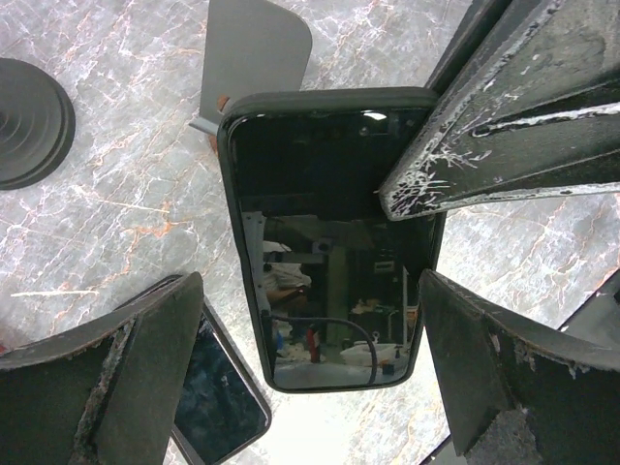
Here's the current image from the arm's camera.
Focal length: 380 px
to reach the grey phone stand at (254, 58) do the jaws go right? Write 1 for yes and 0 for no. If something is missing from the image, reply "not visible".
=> 0
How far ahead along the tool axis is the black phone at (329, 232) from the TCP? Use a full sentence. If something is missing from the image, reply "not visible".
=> Along where the gripper points, the separation between its tips and the black phone at (329, 232) is 0.3 in.
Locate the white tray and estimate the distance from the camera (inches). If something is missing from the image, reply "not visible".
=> not visible
